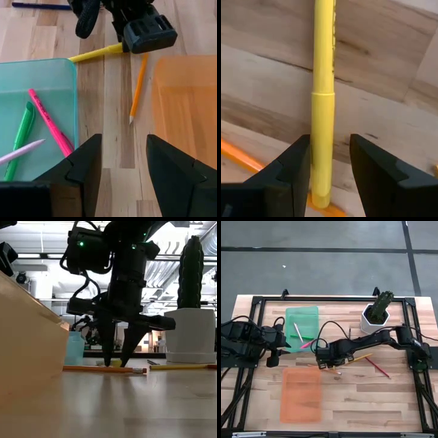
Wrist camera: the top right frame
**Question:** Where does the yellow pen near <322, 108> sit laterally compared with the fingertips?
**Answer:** Left 6mm

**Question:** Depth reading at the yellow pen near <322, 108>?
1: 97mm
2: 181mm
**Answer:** 1: 97mm

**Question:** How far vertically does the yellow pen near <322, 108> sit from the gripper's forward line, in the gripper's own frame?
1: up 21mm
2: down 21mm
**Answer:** 1: up 21mm

